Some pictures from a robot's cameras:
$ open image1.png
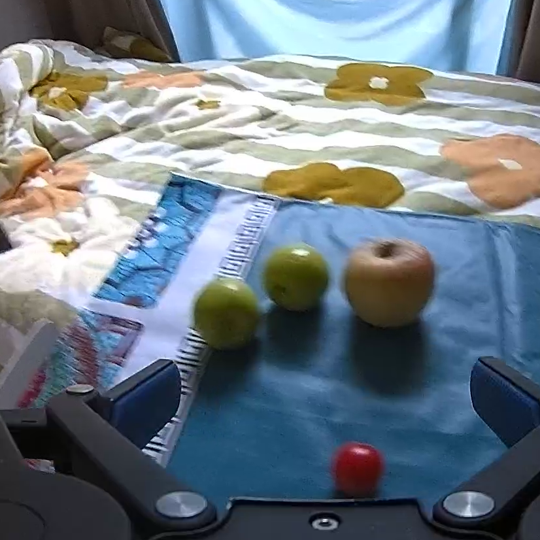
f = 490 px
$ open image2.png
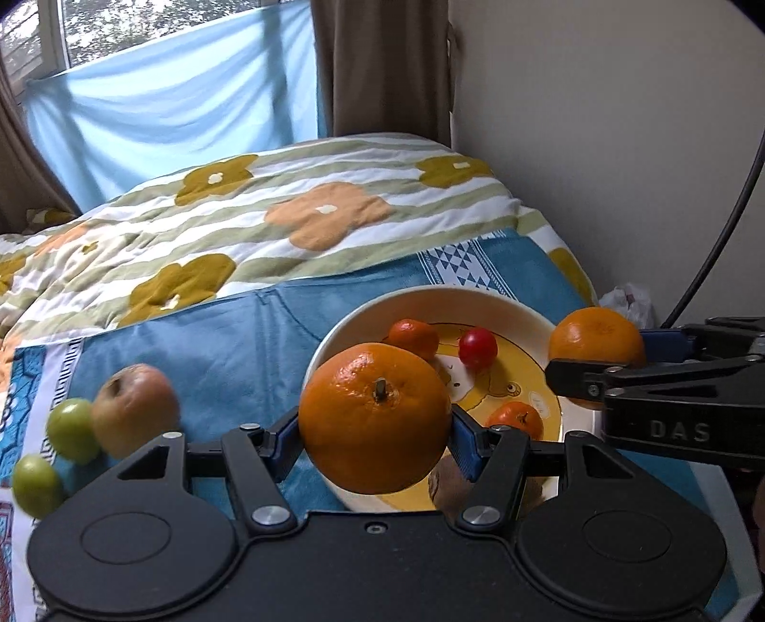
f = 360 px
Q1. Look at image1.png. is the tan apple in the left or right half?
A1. right

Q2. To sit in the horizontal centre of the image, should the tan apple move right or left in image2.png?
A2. right

